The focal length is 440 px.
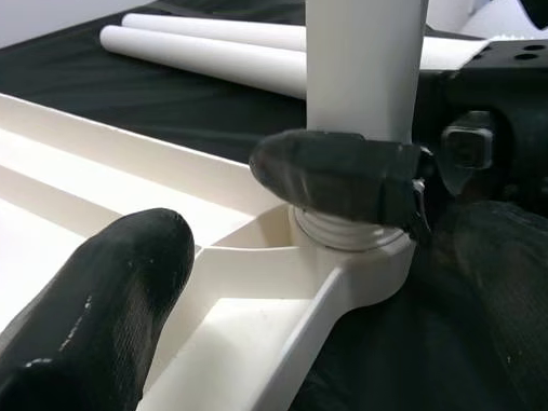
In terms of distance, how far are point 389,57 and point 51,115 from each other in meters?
0.232

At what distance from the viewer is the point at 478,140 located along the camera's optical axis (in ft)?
0.390

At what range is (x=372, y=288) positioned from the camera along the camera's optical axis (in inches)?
6.71

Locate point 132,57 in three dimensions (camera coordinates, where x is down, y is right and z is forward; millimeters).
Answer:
(-143, -137, 424)

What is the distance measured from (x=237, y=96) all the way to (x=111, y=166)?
0.114m

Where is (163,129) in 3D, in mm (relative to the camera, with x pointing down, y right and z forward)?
(-53, -77, 307)

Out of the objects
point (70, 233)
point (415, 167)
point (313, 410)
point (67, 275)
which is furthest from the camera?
point (70, 233)

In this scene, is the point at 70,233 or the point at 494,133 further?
the point at 70,233

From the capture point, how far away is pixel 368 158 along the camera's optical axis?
0.388 ft

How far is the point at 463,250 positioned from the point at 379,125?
6.0cm

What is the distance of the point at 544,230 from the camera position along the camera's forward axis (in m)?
0.073

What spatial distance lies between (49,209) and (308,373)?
0.160 metres

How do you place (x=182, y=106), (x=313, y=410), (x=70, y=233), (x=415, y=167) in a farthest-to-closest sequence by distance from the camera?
(x=182, y=106) > (x=70, y=233) > (x=313, y=410) > (x=415, y=167)

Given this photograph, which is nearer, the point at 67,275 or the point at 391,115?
the point at 67,275

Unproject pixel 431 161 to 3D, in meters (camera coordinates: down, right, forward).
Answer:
(-0.012, 0.044, 0.121)

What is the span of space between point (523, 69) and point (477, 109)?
16 millimetres

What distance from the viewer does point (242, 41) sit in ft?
1.170

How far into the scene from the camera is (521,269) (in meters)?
0.072

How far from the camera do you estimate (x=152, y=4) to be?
1.790 ft

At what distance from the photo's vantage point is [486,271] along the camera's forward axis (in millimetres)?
82

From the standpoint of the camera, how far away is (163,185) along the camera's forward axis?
0.801 ft

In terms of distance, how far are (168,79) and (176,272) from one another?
319mm

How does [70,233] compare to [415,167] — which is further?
[70,233]
